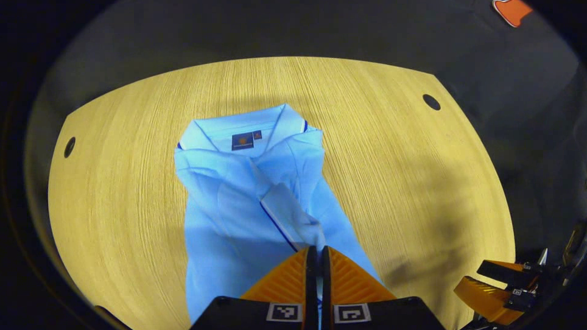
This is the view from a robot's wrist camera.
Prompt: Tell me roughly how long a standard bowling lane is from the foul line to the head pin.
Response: A standard bowling lane is about 60 feet from the foul line to the head pin.

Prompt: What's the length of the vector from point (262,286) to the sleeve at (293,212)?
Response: 9.1 centimeters

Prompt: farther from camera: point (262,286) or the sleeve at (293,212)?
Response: The sleeve at (293,212)

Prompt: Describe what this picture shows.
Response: A gripper with orange and black fingers reaches over a collared shirt laid on a table, with part of another gripper visible at the right.

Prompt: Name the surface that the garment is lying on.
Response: A light wooden table

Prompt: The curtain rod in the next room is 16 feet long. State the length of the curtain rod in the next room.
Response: 16 feet

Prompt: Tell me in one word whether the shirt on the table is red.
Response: Blue

